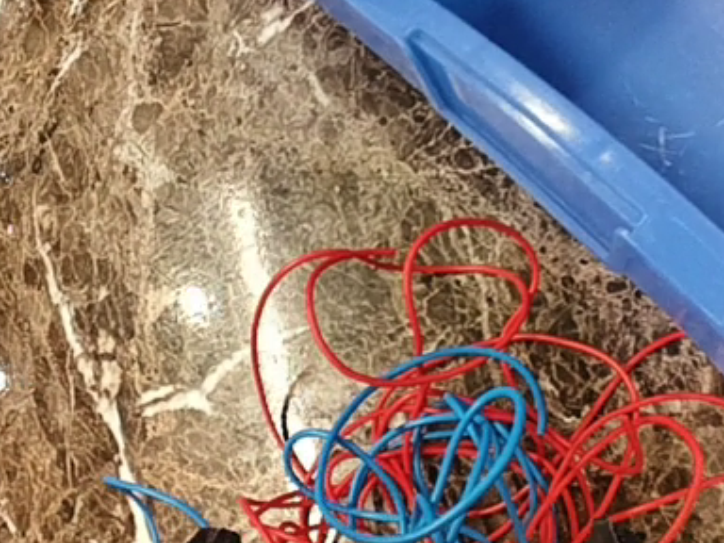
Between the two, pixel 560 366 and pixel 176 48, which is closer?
pixel 560 366

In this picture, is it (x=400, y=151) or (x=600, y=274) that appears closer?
(x=600, y=274)

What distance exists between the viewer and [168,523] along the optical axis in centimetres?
20.1

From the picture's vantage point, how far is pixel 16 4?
34.0 centimetres

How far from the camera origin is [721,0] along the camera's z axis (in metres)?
0.178

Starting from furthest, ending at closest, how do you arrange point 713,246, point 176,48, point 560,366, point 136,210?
point 176,48 → point 136,210 → point 560,366 → point 713,246

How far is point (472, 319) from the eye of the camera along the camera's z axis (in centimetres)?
18.4

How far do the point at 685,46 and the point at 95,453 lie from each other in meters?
0.247

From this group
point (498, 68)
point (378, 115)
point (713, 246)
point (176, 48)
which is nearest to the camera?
point (713, 246)

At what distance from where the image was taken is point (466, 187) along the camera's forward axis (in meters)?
0.196

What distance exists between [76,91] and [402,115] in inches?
6.74

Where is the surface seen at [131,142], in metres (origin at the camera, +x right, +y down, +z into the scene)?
(-0.098, -0.053, 0.257)

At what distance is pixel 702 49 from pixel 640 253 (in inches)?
4.01

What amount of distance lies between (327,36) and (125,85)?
10.0 centimetres

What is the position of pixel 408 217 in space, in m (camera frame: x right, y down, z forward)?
(0.014, -0.017, 0.201)

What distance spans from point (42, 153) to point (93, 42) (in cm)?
6.2

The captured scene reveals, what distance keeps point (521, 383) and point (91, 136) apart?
0.211m

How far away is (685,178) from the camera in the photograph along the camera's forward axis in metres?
0.169

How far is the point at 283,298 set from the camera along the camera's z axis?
208mm

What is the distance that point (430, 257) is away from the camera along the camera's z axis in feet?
0.637

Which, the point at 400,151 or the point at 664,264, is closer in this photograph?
the point at 664,264

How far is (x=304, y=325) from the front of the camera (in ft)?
0.666

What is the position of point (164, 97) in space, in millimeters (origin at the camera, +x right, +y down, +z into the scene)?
(-84, -72, 258)
